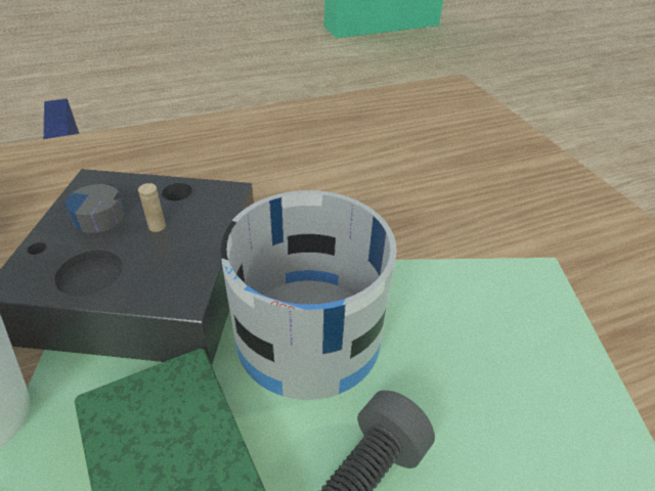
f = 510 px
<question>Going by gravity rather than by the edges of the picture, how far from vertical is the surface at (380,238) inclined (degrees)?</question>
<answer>~0°</answer>
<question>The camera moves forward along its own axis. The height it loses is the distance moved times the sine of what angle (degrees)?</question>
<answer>~43°</answer>
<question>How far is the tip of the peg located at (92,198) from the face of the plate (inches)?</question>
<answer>~0.6 in</answer>
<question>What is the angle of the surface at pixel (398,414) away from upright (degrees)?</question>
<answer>~87°</answer>
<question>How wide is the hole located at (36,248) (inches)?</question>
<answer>~0.4 in</answer>
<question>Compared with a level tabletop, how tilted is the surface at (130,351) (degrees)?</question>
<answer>~90°</answer>
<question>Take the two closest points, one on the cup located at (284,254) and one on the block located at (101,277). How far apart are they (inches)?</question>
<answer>~0.3 in</answer>
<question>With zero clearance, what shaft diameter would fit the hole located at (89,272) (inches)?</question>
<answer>~1.5 in</answer>
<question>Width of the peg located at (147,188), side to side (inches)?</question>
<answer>~0.4 in</answer>
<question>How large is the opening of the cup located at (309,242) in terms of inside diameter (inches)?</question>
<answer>~3.4 in</answer>
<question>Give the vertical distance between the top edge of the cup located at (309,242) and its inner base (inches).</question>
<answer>~3.0 in</answer>
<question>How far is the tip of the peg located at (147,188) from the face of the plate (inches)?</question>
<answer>~1.2 in</answer>
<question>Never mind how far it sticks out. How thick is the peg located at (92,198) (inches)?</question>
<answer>~1.3 in</answer>
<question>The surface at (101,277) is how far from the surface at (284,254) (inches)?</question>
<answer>~4.4 in</answer>
